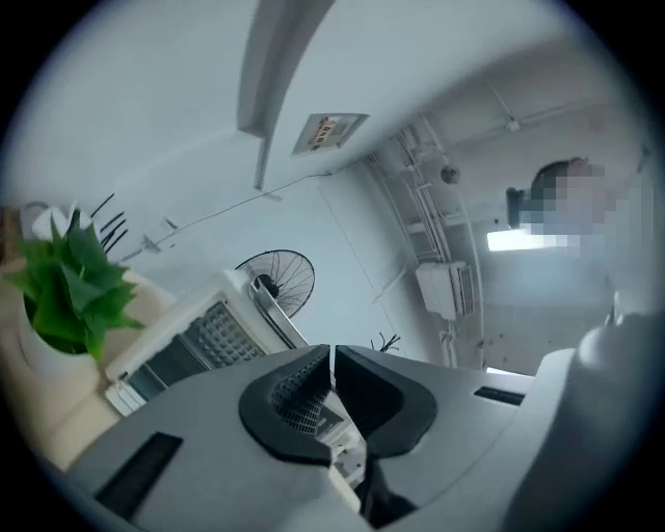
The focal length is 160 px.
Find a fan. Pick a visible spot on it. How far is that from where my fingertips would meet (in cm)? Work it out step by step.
Where the fingertips would meet: at (343, 336), depth ≈ 11.0 cm
Fan: at (285, 272), depth ≈ 117.6 cm
Forward = object depth − fingertip depth = 117.6 − 11.0 = 106.6 cm
Right of the fingertips ≈ -37.8 cm
Down from the fingertips ≈ 0.9 cm
Distance = √(forward² + right² + down²) = √(106.6² + (-37.8)² + 0.9²) = 113.1 cm
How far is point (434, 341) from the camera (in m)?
2.862
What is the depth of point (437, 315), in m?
2.612
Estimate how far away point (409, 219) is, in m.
2.192
